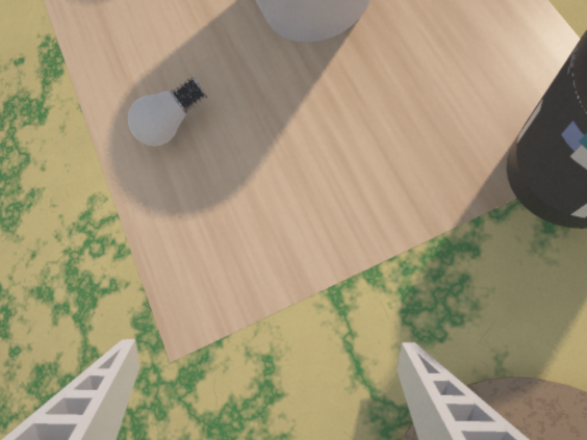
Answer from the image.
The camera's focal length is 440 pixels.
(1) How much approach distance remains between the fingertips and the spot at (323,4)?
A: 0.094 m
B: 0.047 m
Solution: A
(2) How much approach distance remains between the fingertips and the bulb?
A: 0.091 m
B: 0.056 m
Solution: A
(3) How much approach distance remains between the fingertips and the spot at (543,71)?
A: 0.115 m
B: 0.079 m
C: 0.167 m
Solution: B
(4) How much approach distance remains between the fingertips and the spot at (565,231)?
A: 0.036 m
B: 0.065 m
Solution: A
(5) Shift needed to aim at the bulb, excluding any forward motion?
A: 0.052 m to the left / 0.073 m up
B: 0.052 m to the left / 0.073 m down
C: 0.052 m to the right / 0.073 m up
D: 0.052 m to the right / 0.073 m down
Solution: A
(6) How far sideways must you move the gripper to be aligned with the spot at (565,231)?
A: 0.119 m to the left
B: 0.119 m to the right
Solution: B
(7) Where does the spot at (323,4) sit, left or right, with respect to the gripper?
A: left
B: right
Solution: B
